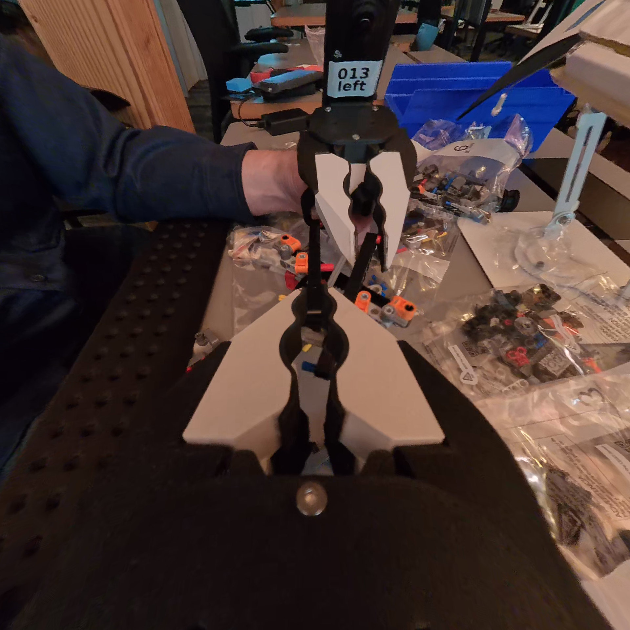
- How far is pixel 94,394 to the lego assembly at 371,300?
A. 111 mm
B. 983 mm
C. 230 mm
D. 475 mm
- C
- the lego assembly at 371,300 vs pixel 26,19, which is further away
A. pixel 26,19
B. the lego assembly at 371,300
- A
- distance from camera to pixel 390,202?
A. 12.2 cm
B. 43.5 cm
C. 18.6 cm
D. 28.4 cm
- C
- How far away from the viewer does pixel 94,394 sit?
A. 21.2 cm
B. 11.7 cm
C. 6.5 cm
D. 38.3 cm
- A
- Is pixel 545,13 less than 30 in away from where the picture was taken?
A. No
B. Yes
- A
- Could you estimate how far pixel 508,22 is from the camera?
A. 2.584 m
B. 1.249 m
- A
